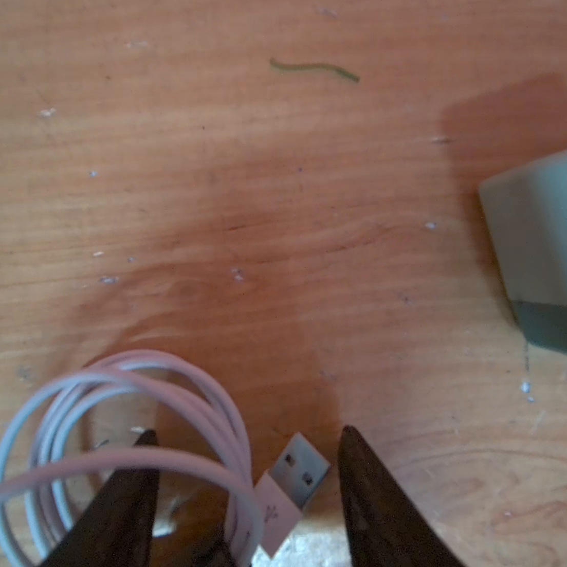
- Camera-to-plug at 288,484 range?
(A) 9.7 centimeters
(B) 17.5 centimeters
(C) 31.6 centimeters
(D) 5.4 centimeters
- (A) 9.7 centimeters
- How far do I shift left or right to line up with the plug at 288,484? I need it in centimetres.
- 1.0 centimeters right
- Where is the plug at 288,484 vertically relative to where my hand is pointing, in the wrist camera image? I need it in centimetres.
- 1.1 centimeters down
